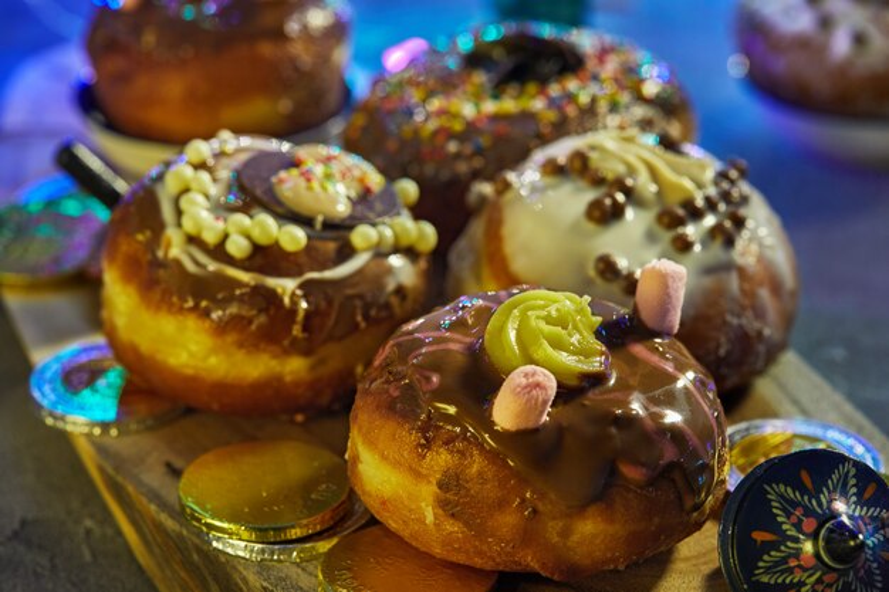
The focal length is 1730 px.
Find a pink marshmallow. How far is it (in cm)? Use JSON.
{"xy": [661, 296], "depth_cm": 38.9}
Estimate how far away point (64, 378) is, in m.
0.467
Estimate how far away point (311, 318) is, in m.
0.430
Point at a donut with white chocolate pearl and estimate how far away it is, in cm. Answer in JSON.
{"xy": [636, 236], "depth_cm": 44.3}
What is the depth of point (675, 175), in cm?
45.5
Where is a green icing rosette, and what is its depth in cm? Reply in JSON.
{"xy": [547, 335], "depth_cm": 37.5}
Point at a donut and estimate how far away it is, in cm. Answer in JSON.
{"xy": [524, 455], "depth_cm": 36.5}
